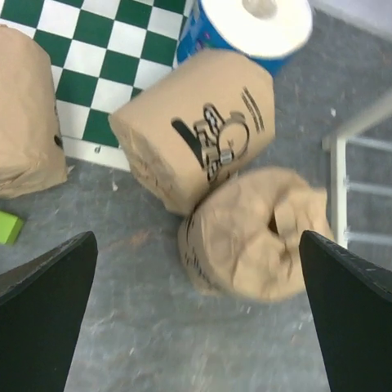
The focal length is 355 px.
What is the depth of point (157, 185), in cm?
31.0
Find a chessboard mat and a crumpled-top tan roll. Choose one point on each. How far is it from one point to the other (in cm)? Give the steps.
Chessboard mat: pixel (96, 49), depth ≈ 38.3 cm
Crumpled-top tan roll: pixel (254, 233), depth ≈ 24.3 cm
Offset across the image ≈ 23.9 cm
Depth offset = 38.3 - 24.3 = 14.0 cm
Straight-line distance = √(offset across the image² + depth offset²) = √(23.9² + 14.0²) = 27.7 cm
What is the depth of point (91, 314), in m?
0.324
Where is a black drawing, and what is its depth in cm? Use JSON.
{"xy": [202, 139], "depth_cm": 27.7}
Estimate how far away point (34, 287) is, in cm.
9.2
